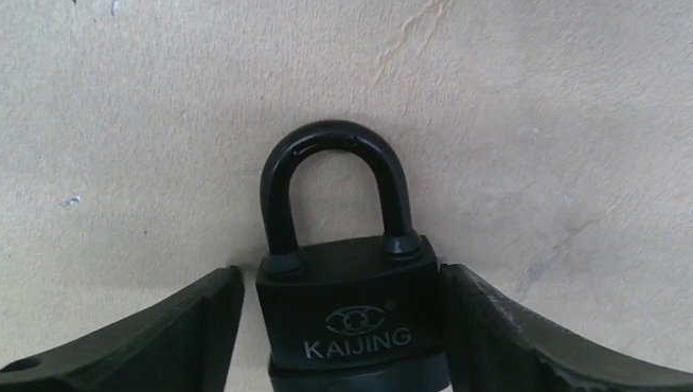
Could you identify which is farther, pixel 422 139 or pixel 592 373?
pixel 422 139

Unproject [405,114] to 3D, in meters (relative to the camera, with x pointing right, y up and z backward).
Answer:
(0.017, 0.024, -0.132)

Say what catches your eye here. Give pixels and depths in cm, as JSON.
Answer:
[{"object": "black KAIJING padlock", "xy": [350, 316], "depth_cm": 12.9}]

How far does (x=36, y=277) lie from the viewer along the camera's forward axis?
149 mm

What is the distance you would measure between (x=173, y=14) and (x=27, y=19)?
0.04 meters

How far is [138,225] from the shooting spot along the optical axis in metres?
0.14

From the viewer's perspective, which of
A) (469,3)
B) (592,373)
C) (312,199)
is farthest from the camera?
(312,199)

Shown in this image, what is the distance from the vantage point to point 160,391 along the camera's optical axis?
3.45 inches

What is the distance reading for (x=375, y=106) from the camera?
13.1 centimetres

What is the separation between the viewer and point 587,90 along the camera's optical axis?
13.1cm

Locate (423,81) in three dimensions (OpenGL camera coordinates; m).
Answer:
(0.022, 0.032, -0.128)

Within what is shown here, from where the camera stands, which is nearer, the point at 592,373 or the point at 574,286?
the point at 592,373

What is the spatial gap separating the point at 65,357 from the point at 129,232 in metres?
0.07

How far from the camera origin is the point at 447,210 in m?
0.14

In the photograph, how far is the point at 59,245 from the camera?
0.14 metres

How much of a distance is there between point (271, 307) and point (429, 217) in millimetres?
56

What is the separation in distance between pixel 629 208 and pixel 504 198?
0.04 meters

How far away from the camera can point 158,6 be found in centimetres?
11.8
